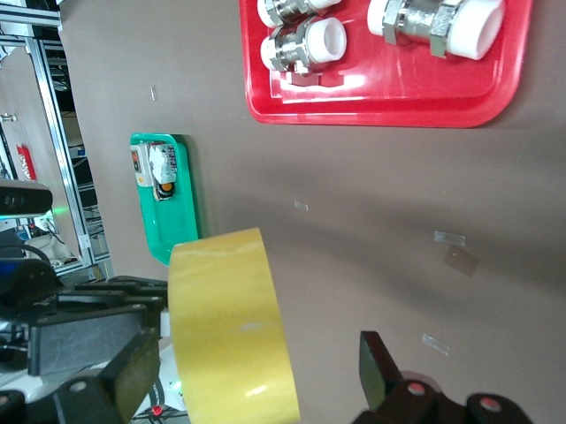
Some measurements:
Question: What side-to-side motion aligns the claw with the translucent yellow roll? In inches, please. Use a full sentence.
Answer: The arm's lateral step to align the jaws with the translucent yellow roll is 0.6 inches left.

